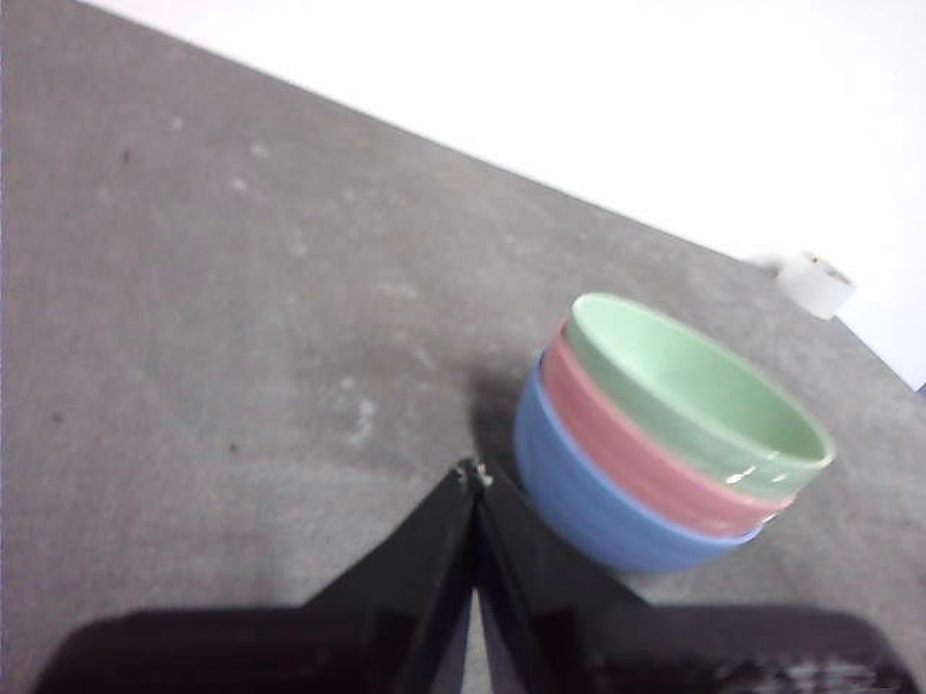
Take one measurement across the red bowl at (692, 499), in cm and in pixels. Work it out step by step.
True size: about 12.4 cm
Edges: (542, 370), (754, 526)
Apparent size = sqrt((754 - 542)^2 + (526 - 370)^2) = 263 px
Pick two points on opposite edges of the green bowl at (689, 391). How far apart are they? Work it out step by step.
True size: about 13.6 cm
Edges: (572, 308), (810, 480)
Apparent size = sqrt((810 - 572)^2 + (480 - 308)^2) = 294 px
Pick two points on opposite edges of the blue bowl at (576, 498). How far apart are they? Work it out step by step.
True size: about 11.6 cm
Edges: (515, 424), (702, 562)
Apparent size = sqrt((702 - 515)^2 + (562 - 424)^2) = 232 px
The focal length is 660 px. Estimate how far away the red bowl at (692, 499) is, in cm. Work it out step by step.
Distance from the camera = focal length * true size / apparent size = 660 * 12.4 / 263 = 31.1 cm
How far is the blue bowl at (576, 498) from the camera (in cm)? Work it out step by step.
Distance from the camera = focal length * true size / apparent size = 660 * 11.6 / 232 = 33.0 cm
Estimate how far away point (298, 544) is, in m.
0.293
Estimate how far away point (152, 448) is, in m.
0.294
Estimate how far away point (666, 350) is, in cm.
42.1
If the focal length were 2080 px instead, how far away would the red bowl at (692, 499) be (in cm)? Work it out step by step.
Distance from the camera = focal length * true size / apparent size = 2080 * 12.4 / 263 = 98.1 cm
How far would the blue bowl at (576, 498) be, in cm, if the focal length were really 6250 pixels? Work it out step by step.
Distance from the camera = focal length * true size / apparent size = 6250 * 11.6 / 232 = 312.5 cm
